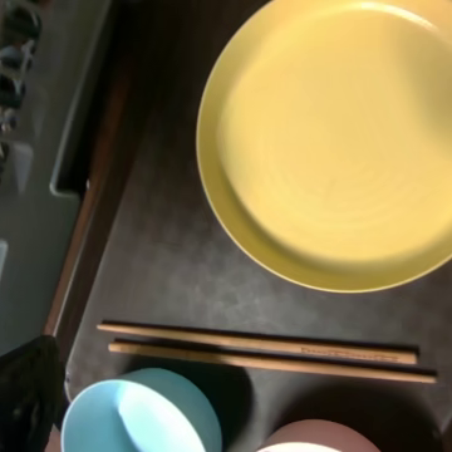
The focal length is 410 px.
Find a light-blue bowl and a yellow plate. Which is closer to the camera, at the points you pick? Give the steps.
Light-blue bowl: pixel (145, 412), depth ≈ 32.4 cm
Yellow plate: pixel (359, 118), depth ≈ 25.2 cm
Compare the depths: 25.2 < 32.4
Closer: yellow plate
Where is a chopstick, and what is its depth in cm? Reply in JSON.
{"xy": [301, 347], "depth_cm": 27.9}
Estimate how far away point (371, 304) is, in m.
0.263
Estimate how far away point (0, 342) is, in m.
0.319
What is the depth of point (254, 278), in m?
0.286
